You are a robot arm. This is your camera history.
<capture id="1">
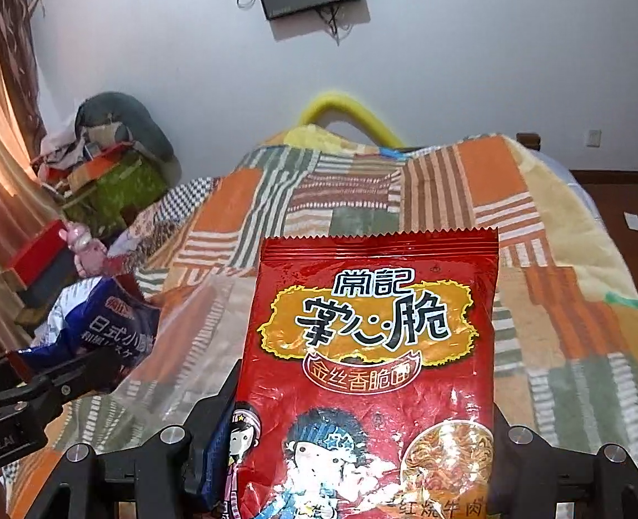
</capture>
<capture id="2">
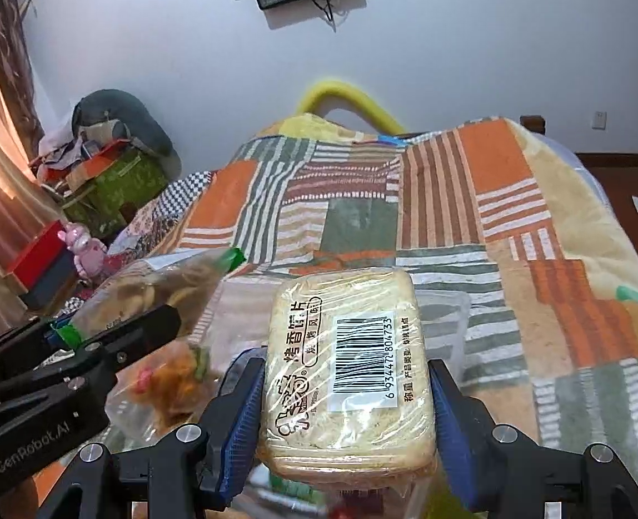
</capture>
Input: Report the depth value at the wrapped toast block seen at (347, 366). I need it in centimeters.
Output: 10.3 cm.
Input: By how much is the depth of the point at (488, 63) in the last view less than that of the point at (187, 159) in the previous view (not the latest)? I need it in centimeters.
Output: 55.9 cm.
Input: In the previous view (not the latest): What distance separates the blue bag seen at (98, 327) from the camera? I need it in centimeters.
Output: 14.3 cm.
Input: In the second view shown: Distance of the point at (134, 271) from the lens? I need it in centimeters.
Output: 15.4 cm.
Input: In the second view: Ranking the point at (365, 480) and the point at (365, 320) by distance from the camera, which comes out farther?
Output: The point at (365, 320).
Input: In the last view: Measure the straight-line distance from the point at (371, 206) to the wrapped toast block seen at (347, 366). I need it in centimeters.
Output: 44.3 cm.
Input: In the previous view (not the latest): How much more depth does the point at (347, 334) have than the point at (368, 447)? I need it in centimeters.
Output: 2.3 cm.
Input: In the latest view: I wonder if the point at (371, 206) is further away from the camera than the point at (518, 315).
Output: Yep.
